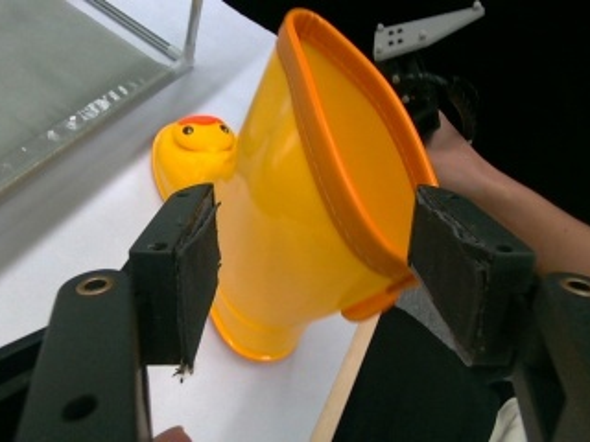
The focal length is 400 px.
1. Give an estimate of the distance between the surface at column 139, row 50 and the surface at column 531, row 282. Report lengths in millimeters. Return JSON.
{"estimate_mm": 421}
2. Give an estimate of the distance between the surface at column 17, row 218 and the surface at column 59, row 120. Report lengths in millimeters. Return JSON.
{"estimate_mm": 95}
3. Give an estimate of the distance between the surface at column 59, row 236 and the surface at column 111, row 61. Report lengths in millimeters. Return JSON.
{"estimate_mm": 190}
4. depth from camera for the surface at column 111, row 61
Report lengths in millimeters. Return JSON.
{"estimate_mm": 377}
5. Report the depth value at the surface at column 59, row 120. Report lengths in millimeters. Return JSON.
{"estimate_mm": 325}
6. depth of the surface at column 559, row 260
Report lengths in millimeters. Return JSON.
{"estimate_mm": 375}
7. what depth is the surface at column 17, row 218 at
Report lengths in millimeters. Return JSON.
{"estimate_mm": 276}
